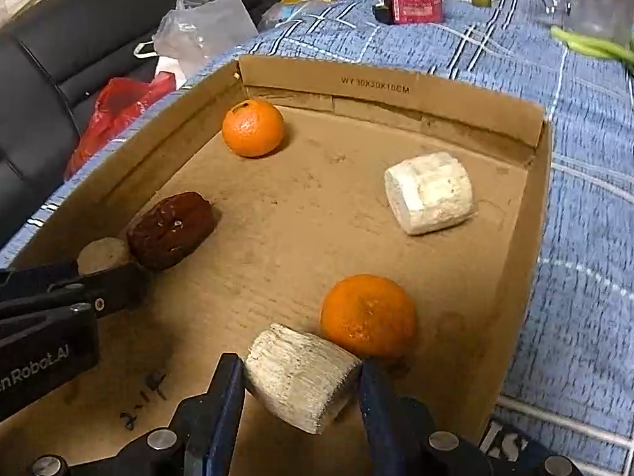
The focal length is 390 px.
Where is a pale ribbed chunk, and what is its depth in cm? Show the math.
Location: (304, 379)
Opposite edges: (248, 348), (347, 404)
Apparent size = √((347 - 248)² + (404 - 348)²) = 114 px
True size ≈ 3.4 cm
Depth = focal length × true size / apparent size = 390 × 3.4 / 114 = 11.6 cm
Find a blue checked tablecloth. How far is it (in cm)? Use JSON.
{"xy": [624, 219], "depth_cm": 15.6}
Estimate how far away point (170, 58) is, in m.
0.62
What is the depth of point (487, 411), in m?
0.09
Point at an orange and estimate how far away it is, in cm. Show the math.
Location: (368, 315)
Opposite edges: (320, 305), (417, 328)
Apparent size = √((417 - 320)² + (328 - 305)²) = 100 px
True size ≈ 3.4 cm
Depth = focal length × true size / apparent size = 390 × 3.4 / 100 = 13.3 cm
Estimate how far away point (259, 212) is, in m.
0.20
